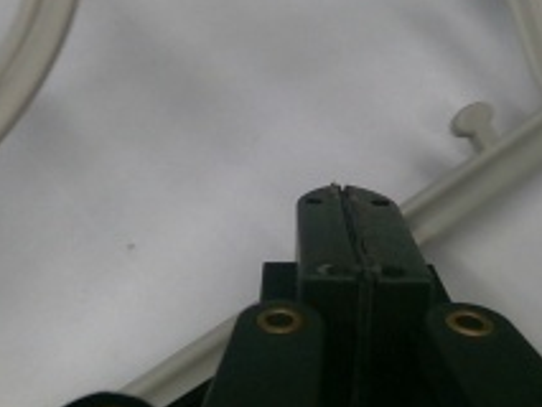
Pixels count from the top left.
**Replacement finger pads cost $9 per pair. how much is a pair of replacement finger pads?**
$9

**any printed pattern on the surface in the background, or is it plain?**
plain, with soft shading

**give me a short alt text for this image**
Closed black gripper over pale bars on a white background.

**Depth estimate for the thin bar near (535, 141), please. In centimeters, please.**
14.1

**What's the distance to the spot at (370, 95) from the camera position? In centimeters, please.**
15.2

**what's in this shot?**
A dark gripper with closed jaws is in front of a white surface with pale, rod-like pieces on it, one of which has a small knobbed peg.

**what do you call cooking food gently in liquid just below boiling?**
simmering

